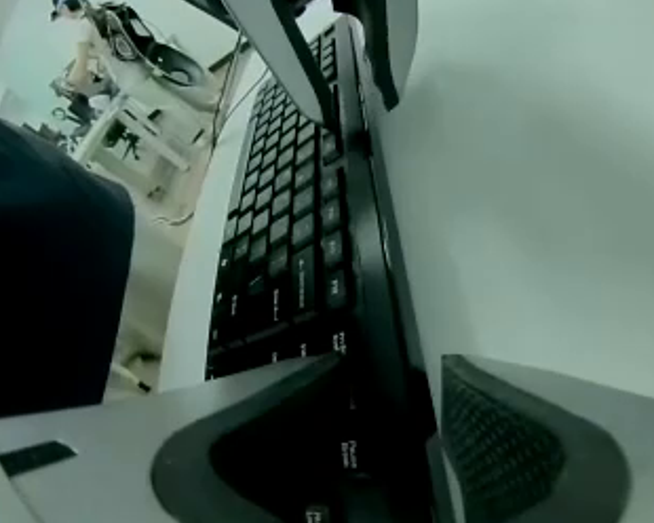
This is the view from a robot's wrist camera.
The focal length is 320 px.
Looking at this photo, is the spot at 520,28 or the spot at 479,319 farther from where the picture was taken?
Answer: the spot at 520,28
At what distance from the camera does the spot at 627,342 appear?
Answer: 0.091 meters
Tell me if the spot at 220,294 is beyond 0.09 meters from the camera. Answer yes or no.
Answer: yes
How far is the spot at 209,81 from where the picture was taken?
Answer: 2.481 meters
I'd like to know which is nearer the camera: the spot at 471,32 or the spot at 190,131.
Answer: the spot at 471,32
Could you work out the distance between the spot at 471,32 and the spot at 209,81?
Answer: 2.895 meters
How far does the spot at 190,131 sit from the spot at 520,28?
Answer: 2.927 meters
